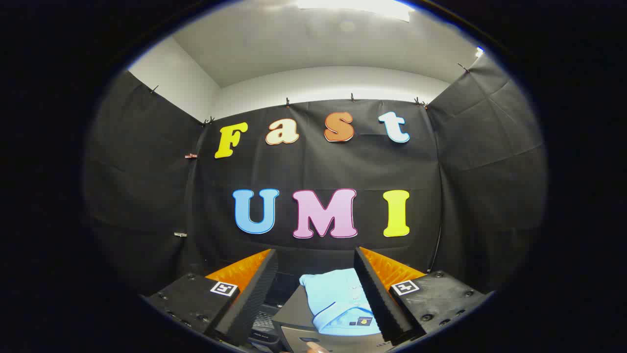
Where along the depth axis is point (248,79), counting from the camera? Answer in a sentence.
It's about 60.7 inches away.
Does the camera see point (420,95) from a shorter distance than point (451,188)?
no
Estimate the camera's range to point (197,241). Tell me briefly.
Looks like 34.8 inches.
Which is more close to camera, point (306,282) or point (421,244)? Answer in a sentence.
Point (306,282) is closer to the camera.
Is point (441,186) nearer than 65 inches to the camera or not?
yes
